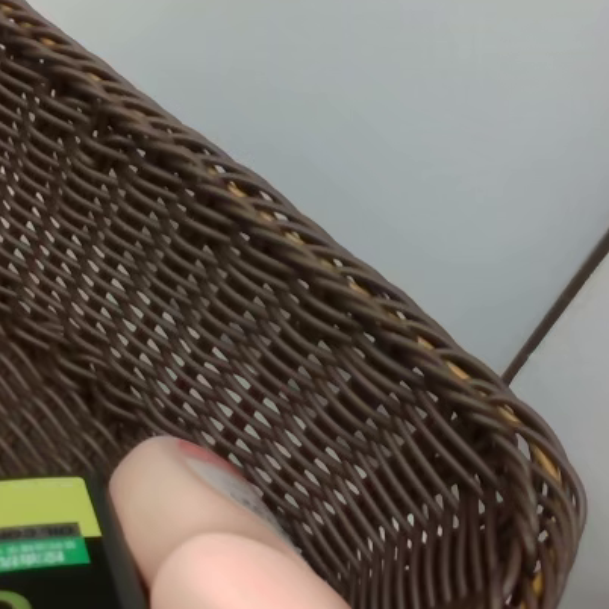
the green label located at (x=23, y=544) horizontal side vs hand = left
fingertip aim correction toward the pink spray bottle located at (x=224, y=544) = left by 2.1 cm and down by 5.4 cm
Wrist image vertical direction from the gripper axis for the green label located at (x=23, y=544) = down
fingertips to the pink spray bottle located at (x=224, y=544) along approach axis = 6.0 cm
